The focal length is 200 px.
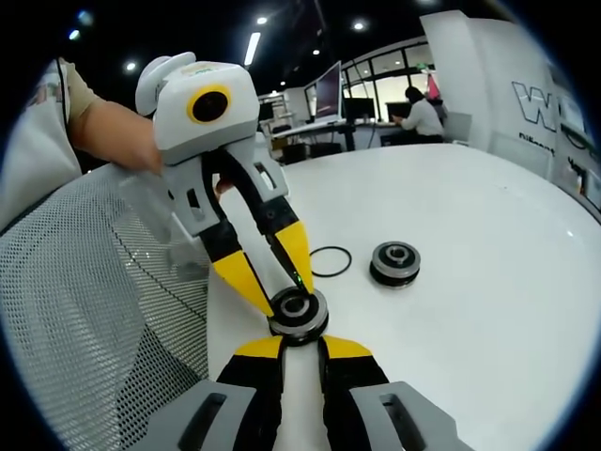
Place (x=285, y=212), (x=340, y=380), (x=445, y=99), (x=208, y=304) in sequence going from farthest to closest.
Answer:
(x=445, y=99), (x=208, y=304), (x=285, y=212), (x=340, y=380)

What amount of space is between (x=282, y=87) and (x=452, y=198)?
5318mm

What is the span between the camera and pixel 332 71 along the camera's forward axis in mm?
556

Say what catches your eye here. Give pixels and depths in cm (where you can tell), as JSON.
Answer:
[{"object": "wheel", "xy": [299, 311], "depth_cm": 12.1}, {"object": "loose black rubber ring", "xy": [329, 260]}]

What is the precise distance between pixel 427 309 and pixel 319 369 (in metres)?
0.089

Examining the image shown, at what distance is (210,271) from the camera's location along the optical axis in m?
0.205

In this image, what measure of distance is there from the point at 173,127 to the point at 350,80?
16.010 feet

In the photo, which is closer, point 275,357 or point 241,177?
point 275,357

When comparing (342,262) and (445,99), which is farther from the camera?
(445,99)

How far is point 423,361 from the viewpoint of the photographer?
0.089m

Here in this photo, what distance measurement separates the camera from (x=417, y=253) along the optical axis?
0.479ft

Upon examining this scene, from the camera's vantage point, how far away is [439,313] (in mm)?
114

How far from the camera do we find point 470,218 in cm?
20.0

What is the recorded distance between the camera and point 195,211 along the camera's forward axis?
0.115 m

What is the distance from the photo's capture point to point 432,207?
24.0 centimetres

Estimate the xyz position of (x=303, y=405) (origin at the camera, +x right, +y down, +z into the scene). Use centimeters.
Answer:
(0.0, 9.5, 8.4)

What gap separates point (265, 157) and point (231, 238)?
0.220ft

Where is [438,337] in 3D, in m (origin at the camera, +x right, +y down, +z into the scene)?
(0.091, 0.067, 0.099)
